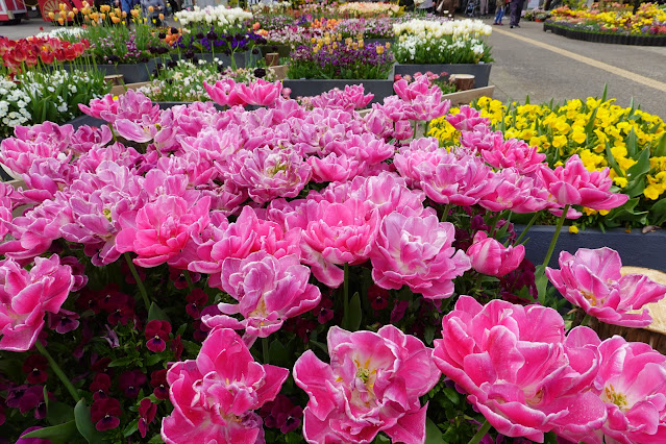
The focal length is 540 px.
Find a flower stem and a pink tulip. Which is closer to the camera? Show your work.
Flower stem: pixel (556, 236), depth ≈ 63.2 cm
Pink tulip: pixel (264, 294), depth ≈ 49.8 cm
Compare the depths: 49.8 < 63.2
Closer to the camera: pink tulip
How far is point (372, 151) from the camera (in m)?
0.621
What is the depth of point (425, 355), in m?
0.492
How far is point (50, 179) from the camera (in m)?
0.593
